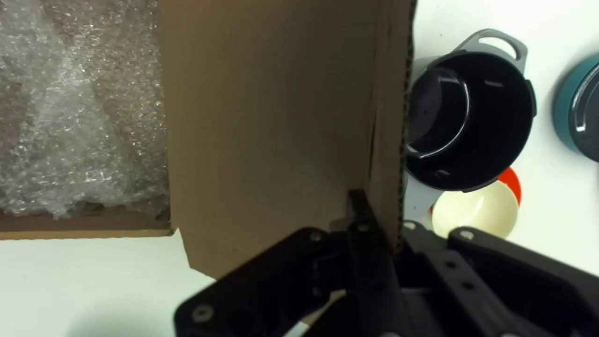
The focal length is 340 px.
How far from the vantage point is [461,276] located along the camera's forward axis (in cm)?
9.2

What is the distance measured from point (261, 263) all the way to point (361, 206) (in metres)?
0.059

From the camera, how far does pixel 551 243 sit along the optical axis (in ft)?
1.274

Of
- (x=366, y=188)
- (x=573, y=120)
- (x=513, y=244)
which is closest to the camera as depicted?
(x=513, y=244)

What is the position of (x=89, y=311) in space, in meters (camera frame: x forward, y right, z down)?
(0.417, -0.257, 0.172)

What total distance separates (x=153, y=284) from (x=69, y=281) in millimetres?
100

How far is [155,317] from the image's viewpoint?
0.416 meters

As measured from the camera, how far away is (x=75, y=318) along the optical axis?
41.9cm

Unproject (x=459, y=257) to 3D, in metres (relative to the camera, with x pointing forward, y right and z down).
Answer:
(0.101, 0.047, 0.026)

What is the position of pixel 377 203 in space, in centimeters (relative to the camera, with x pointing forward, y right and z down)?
(13.7, 3.1, 1.4)

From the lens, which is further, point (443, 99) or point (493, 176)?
point (443, 99)

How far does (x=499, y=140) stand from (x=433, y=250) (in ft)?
0.821

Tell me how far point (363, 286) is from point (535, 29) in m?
0.366

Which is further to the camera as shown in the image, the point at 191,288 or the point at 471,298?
the point at 191,288

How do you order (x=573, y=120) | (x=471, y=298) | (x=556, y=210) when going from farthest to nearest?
(x=556, y=210)
(x=573, y=120)
(x=471, y=298)

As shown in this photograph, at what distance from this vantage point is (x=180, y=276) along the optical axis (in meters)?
0.403

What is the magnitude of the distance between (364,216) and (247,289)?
0.061 m

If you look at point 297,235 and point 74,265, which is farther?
point 74,265

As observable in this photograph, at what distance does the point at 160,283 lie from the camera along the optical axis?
0.405 m

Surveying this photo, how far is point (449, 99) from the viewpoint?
352 millimetres

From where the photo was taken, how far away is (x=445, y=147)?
1.189 ft

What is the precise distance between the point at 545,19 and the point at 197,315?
0.404m

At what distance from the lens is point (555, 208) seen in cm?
37.8
